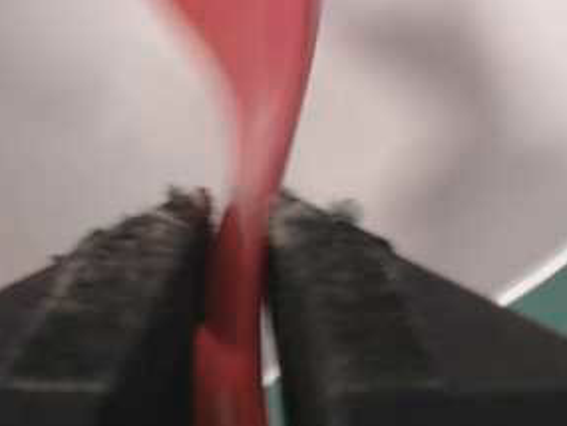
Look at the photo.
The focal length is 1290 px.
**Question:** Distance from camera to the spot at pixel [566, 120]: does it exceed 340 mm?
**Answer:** nope

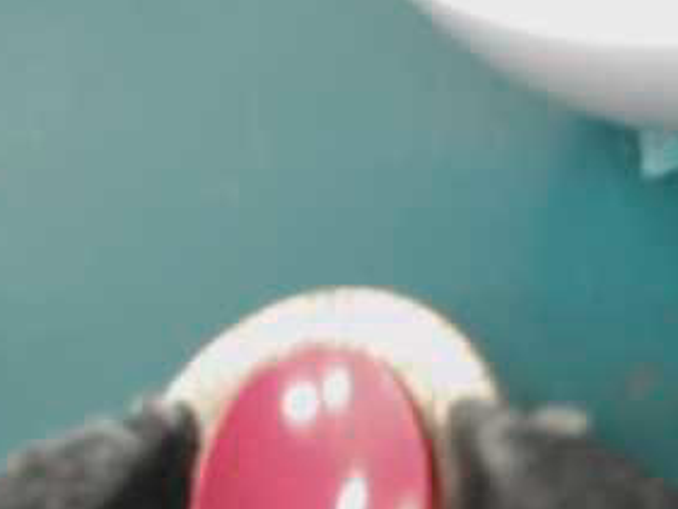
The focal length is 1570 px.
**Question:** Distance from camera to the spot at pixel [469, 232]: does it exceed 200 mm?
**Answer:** yep

